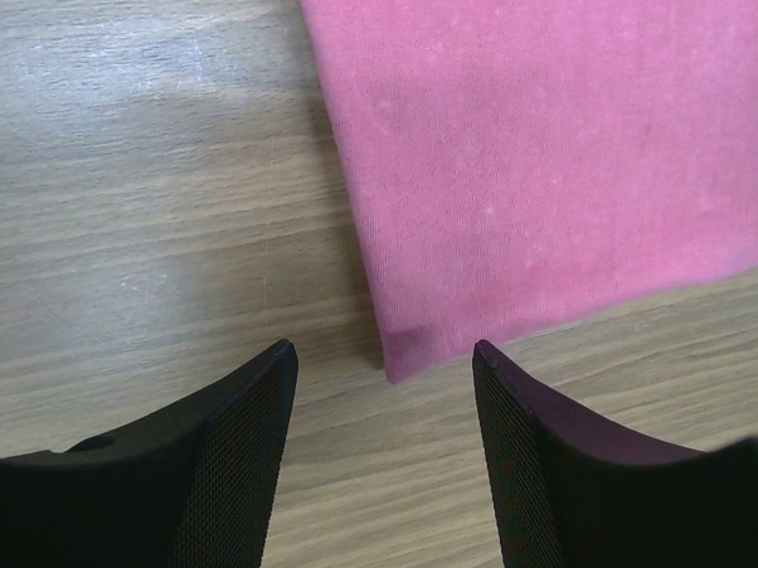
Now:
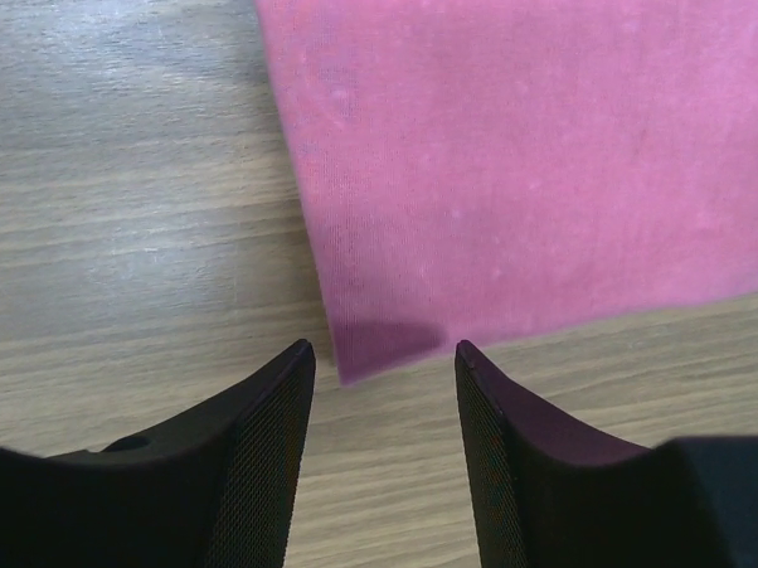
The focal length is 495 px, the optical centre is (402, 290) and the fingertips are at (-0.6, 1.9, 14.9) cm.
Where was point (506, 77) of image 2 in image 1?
[527, 83]
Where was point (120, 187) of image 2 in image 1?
[156, 192]
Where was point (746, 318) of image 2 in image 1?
[739, 295]
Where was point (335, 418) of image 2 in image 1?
[362, 418]
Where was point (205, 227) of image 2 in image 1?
[236, 228]
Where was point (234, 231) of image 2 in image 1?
[264, 231]
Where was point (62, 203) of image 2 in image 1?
[99, 210]
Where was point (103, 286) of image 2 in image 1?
[137, 292]
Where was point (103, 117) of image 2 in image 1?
[142, 126]
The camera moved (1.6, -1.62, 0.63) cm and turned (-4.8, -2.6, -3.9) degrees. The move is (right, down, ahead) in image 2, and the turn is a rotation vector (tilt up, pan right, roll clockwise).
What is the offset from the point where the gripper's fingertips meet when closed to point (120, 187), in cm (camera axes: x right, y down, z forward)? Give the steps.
Match in image 1: (156, 192)
Lens distortion: small
Without the rotation = (156, 192) rotated by (4.8, 2.6, 3.9) degrees = (187, 135)
Parallax in x = 187 - 120 = 67 px
Pixels from centre = 187 - 402 = -215 px
Depth = (focal length * move right - pixels from centre * move ahead) / parallax = (495 * 1.6 - (-215) * 0.63) / 67 = (792 - (-135.45)) / 67 = 927.45 / 67 = 13.8 cm
Right of the camera = (x - centre x) * depth / focal length = (120 - 402) * 13.8 / 495 = -7.9 cm
Down from the camera = (y - centre y) * depth / focal length = (187 - 290) * 13.8 / 495 = -2.9 cm
Offset = (right, down, depth) - fingertips = (-7.9, -2.9, 13.8) - (-0.6, 1.9, 14.9) = (-7.3, -4.8, -1.1) cm
Between the fingers? no
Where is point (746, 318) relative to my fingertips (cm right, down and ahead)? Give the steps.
Match in image 1: (739, 295)
Lens distortion: small
Without the rotation = (739, 295) rotated by (4.8, 2.6, 3.9) degrees = (773, 277)
Parallax in y = 277 - 318 = -41 px
Pixels from centre = 277 - 290 = -13 px
Depth = (focal length * move down - pixels from centre * move ahead) / parallax = (495 * (-1.62) - (-13) * 0.63) / (-41) = (-801.9 - (-8.19)) / (-41) = -793.71 / (-41) = 19.4 cm
Right of the camera ≈ 13.7 cm
Down from the camera ≈ 1.1 cm
Offset = (right, down, depth) - fingertips = (13.7, 1.1, 19.4) - (-0.6, 1.9, 14.9) = (14.3, -0.8, 4.5) cm
Between the fingers? no
